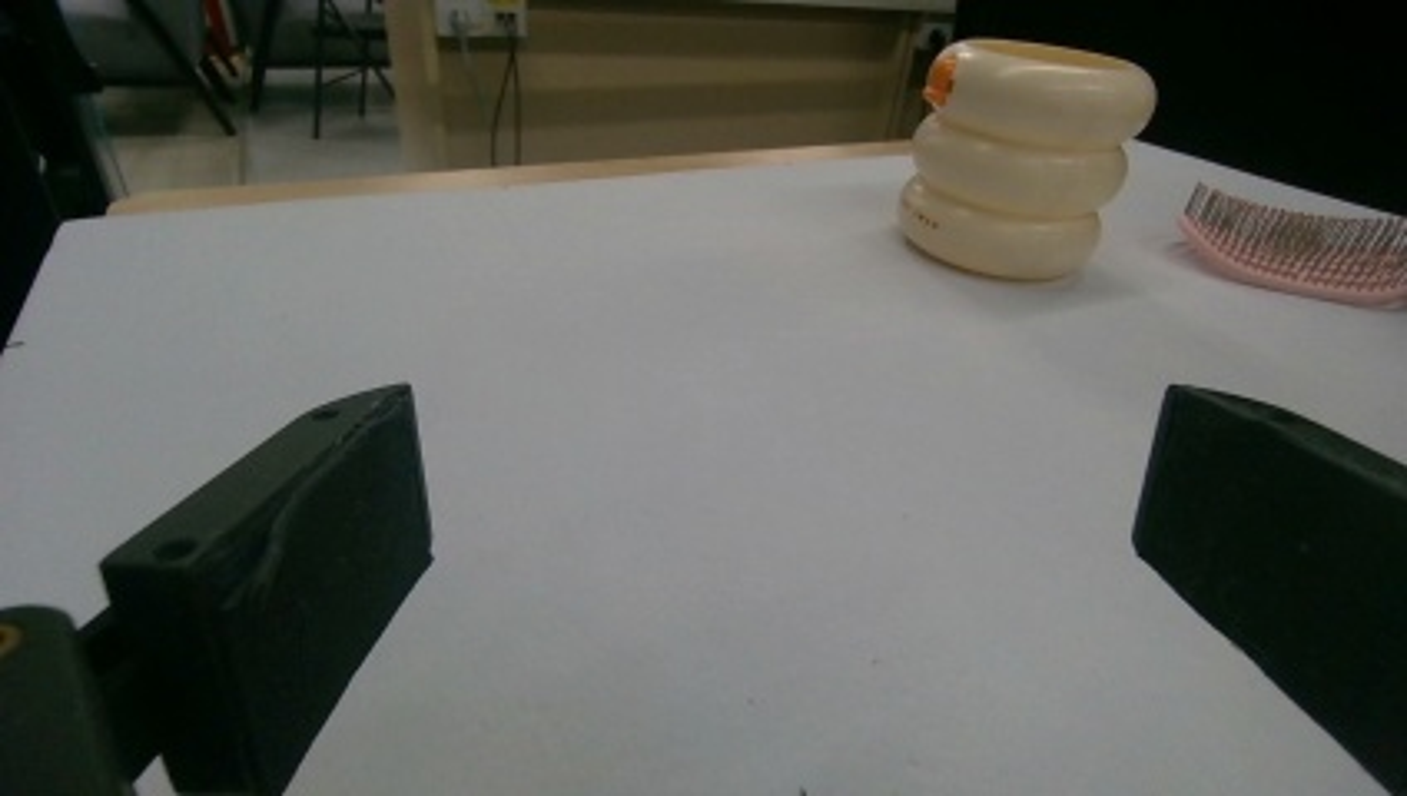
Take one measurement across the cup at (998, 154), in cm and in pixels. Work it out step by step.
True span: about 9.8 cm
Edges: (917, 136), (1121, 182)
Span in pixels = sqrt((1121 - 917)^2 + (182 - 136)^2) = 209 px
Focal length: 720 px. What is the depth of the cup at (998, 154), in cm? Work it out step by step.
Distance = focal length * true span / span in pixels = 720 * 9.8 / 209 = 33.8 cm
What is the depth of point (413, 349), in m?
0.26
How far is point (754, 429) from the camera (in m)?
0.24
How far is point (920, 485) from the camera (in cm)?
22.1
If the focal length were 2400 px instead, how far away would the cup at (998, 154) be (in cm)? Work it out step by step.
Distance = focal length * true span / span in pixels = 2400 * 9.8 / 209 = 112.5 cm
